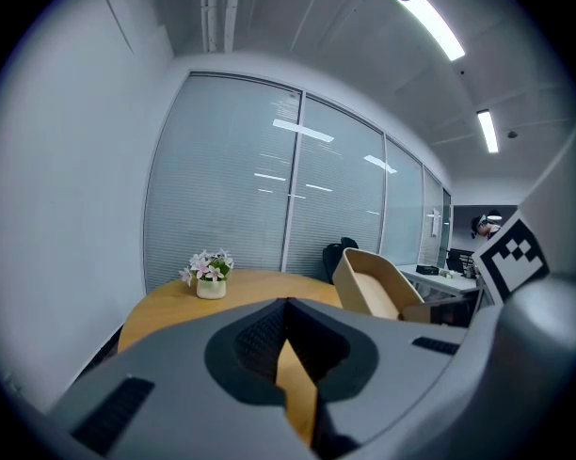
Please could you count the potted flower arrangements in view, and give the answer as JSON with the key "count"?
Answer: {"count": 1}
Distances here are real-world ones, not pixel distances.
Please give distance of point (345, 224) from point (305, 274). Answer in a sentence.
Answer: The 3D distance between point (345, 224) and point (305, 274) comes to 56.8 centimetres.
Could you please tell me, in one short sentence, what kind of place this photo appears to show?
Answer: It appears to be an office room with large glass partitions.
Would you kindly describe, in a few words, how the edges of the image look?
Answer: Dark corners with wide-angle distortion.
Between the container at pixel (376, 286) and point (344, 110), how far is it? Answer in a sentence.
Answer: Between point (344, 110) and the container at pixel (376, 286), the distance is 166.0 centimetres.
Is the container at pixel (376, 286) at less than 50 centimetres from the camera? Reply YES or NO.
Answer: YES
